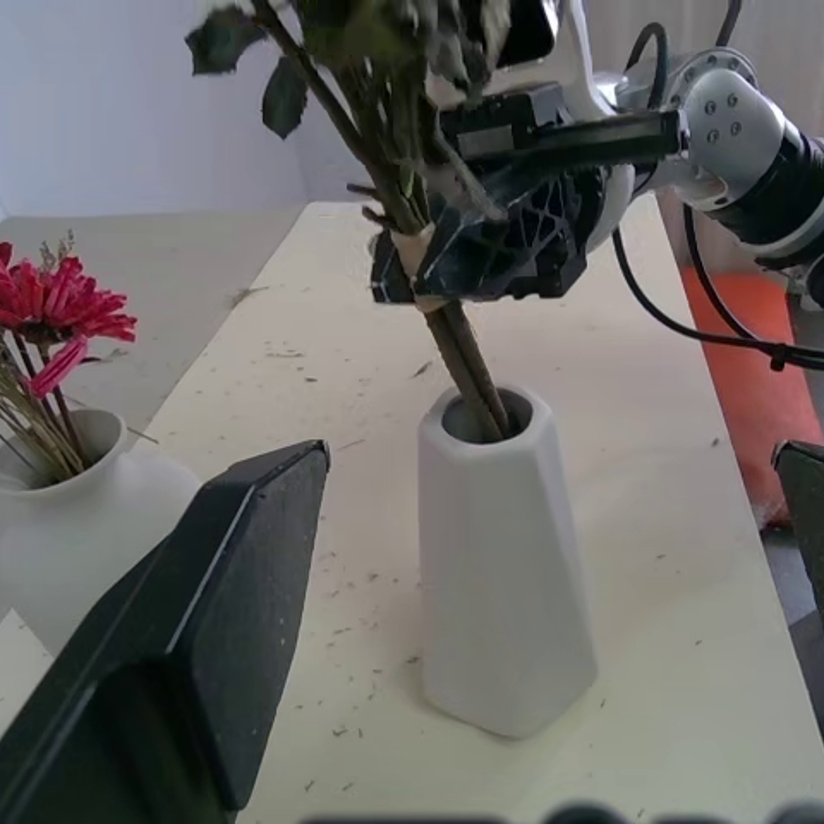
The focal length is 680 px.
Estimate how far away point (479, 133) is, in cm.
17.9
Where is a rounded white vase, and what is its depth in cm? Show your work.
Position in the image: (69, 541)
Opposite edges: (0, 580), (133, 437)
Span in pixels = sqrt((133 - 0)^2 + (580 - 437)^2) = 195 px
Actual span: about 6.5 cm
Depth = focal length * actual span / span in pixels = 680 * 6.5 / 195 = 22.7 cm
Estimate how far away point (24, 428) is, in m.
0.230
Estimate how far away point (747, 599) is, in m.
0.318
